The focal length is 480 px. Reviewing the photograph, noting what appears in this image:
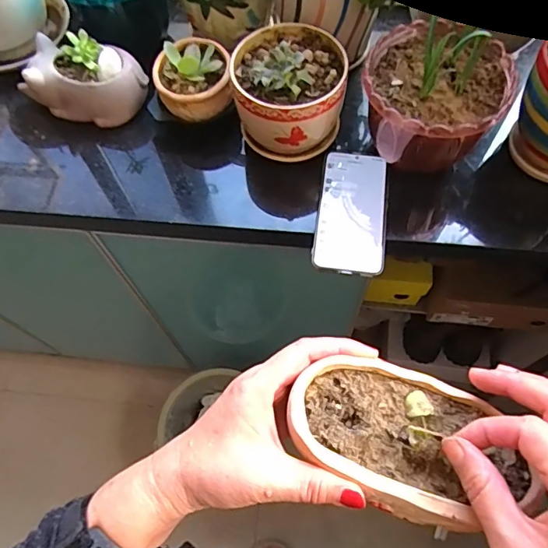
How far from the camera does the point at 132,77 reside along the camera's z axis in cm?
58.3

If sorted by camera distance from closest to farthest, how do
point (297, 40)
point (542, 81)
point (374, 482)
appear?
point (374, 482)
point (542, 81)
point (297, 40)

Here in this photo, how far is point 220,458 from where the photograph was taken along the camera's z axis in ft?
0.91

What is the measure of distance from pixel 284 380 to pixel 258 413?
25mm

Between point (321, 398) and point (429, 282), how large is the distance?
58.8cm

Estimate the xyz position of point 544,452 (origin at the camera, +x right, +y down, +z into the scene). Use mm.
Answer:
(126, 83, 224)

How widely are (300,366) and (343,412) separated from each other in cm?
3.7

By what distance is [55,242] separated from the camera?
1.34 metres

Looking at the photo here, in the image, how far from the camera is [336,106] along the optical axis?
1.670 feet

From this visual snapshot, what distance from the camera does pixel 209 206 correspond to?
1.20 metres

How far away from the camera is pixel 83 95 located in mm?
576

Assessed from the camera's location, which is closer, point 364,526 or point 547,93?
point 547,93

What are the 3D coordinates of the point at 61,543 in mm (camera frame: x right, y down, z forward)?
(-124, 158, 281)

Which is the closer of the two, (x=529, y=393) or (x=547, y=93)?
(x=529, y=393)

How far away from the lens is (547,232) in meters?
0.63

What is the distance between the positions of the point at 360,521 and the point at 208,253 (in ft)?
4.22

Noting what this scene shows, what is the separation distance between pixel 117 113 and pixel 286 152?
0.727ft

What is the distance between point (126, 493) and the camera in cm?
29.1

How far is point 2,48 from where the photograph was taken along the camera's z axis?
0.65 meters

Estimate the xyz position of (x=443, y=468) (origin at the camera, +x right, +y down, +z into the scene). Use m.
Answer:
(0.096, 0.110, 0.272)

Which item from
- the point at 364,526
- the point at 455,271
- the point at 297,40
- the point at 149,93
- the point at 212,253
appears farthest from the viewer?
the point at 364,526

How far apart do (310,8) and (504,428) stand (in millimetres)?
479
